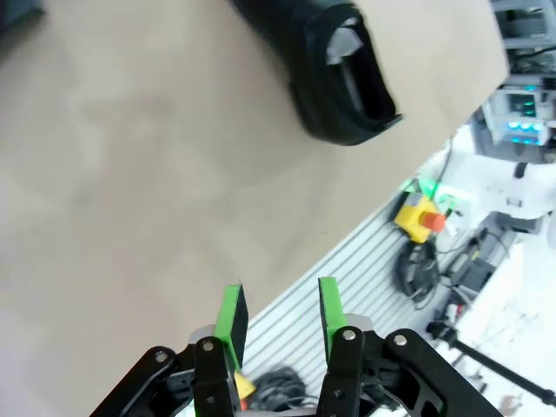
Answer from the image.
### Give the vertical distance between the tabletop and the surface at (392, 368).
It's 24 cm up.

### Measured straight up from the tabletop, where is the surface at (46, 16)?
It's 0 cm up.

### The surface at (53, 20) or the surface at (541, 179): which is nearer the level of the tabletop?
It's the surface at (53, 20).

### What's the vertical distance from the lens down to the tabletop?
The camera is at 29 cm.

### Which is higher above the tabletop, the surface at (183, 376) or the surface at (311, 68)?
The surface at (183, 376) is higher.

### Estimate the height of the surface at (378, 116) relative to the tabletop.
It's 8 cm up.

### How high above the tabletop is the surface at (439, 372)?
Its height is 25 cm.

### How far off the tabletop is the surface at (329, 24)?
It's 9 cm up.

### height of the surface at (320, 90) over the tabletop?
It's 7 cm up.

